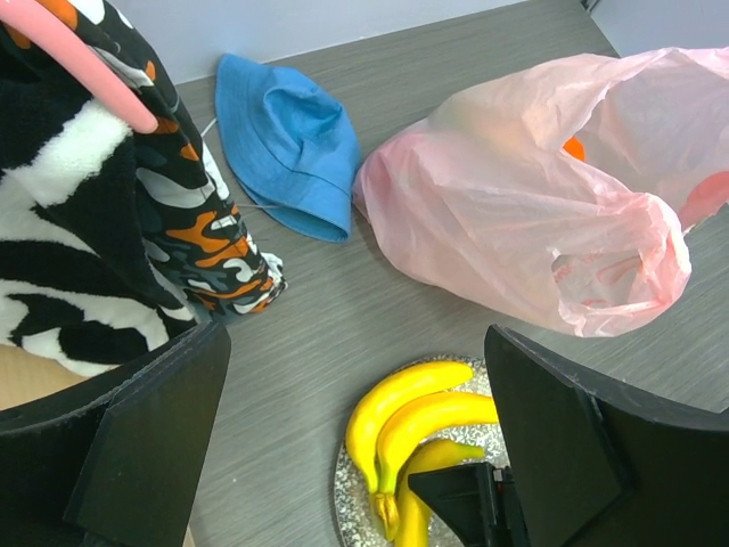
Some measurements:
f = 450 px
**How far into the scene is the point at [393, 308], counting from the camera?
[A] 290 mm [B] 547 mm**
[B]

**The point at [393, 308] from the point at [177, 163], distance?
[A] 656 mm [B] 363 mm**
[B]

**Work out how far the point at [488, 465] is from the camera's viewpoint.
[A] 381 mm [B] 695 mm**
[A]

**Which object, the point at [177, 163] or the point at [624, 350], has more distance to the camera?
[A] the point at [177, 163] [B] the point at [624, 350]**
[B]

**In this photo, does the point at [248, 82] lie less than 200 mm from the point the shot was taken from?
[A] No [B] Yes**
[A]

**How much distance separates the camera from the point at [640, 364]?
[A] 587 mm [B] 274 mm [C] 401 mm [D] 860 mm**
[A]

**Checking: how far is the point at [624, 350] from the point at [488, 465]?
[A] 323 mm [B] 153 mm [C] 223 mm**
[A]

